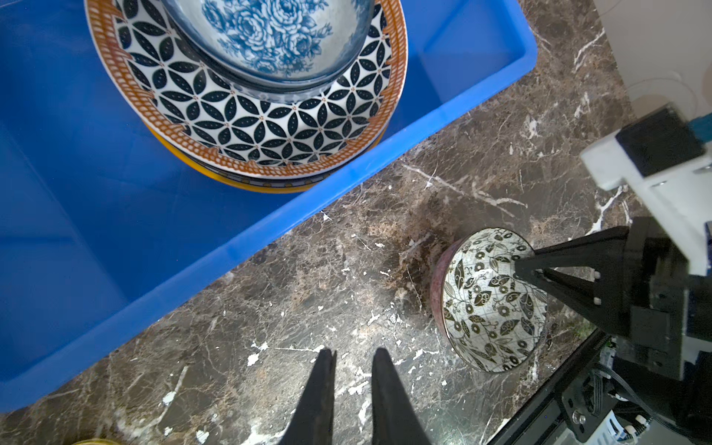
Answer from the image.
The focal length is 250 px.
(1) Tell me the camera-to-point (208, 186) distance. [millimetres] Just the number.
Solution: 203
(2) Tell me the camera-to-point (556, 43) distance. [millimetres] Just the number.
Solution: 338
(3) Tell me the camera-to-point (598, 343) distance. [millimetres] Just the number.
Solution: 321
